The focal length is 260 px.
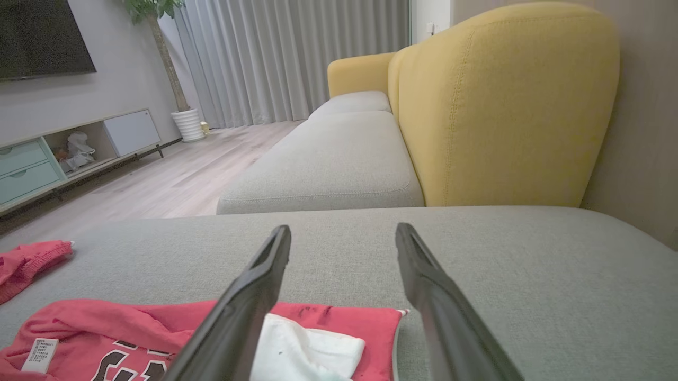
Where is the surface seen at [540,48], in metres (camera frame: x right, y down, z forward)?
(0.328, -0.268, 0.411)

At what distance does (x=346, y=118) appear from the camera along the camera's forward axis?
1361 mm

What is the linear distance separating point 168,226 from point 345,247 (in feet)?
1.260

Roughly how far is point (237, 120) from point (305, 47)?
1.474m

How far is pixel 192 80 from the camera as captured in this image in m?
3.744

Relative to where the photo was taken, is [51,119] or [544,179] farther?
[51,119]

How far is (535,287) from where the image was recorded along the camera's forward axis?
0.904ft

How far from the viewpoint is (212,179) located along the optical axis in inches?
75.34

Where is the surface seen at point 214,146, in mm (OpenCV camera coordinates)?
(-1379, -718, 2870)

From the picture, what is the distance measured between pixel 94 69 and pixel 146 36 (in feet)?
3.340

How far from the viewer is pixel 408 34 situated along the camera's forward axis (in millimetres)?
3176

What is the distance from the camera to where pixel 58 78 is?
6.724 feet

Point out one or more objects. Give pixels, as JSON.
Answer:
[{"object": "cabinet", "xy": [26, 164]}]

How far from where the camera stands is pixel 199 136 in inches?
131.95

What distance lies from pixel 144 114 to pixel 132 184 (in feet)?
2.839

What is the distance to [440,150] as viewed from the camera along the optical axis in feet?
1.804

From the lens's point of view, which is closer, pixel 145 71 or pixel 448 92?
pixel 448 92

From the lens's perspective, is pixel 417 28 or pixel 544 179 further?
pixel 417 28
